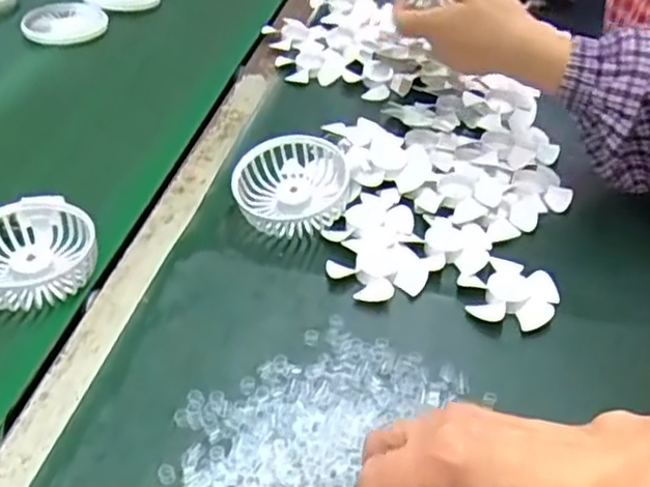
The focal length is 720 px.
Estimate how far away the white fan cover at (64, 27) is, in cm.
80.1
